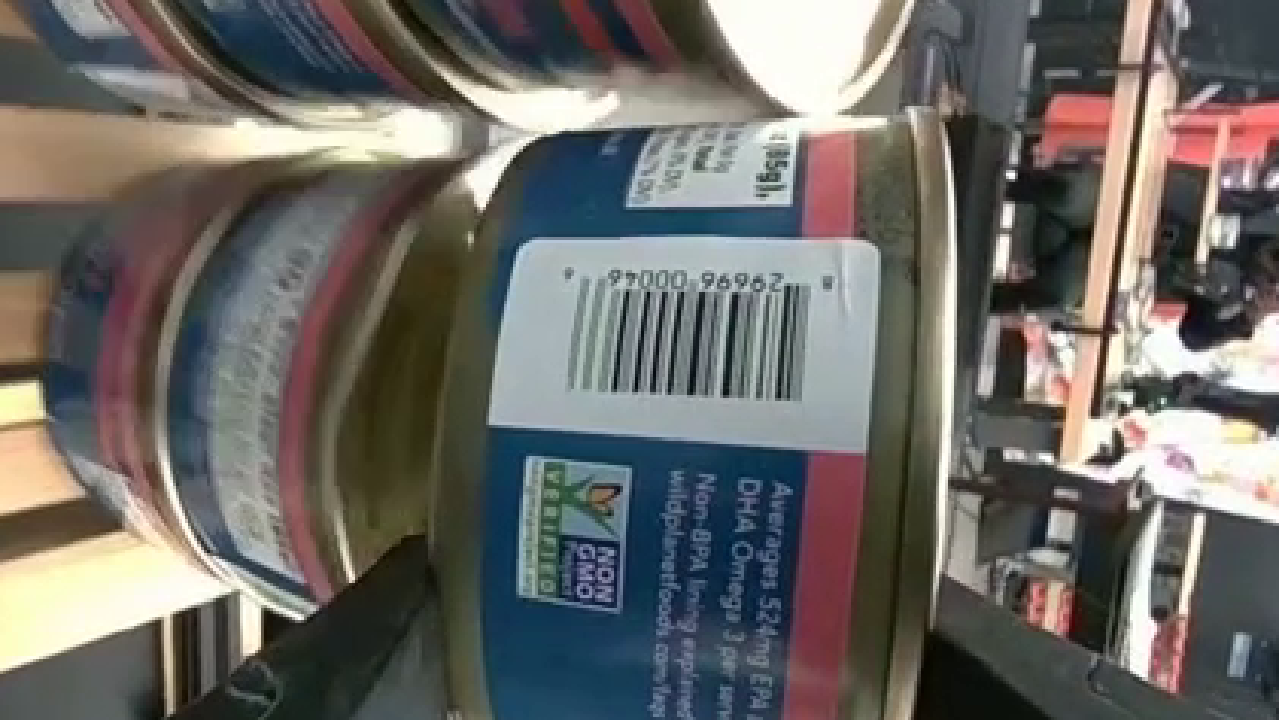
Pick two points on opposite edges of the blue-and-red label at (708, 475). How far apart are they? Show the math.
Real span ~ 3.8 cm
Opposite edges: (444, 458), (865, 486)
Span in pixels = sqrt((865 - 444)**2 + (486 - 458)**2) = 422 px
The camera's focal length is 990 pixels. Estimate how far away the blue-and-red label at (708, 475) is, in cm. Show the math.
Depth = focal length * real span / span in pixels = 990 * 3.8 / 422 = 8.9 cm
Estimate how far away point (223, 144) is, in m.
0.189
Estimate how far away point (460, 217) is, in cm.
12.9
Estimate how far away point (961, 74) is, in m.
2.657
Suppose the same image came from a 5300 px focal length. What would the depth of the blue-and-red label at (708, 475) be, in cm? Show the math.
Depth = focal length * real span / span in pixels = 5300 * 3.8 / 422 = 47.7 cm
